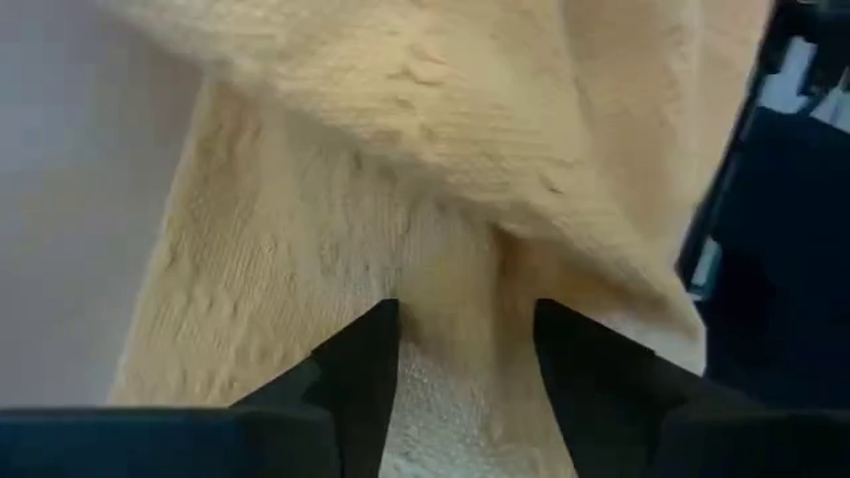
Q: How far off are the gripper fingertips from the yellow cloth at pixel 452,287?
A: 10 mm.
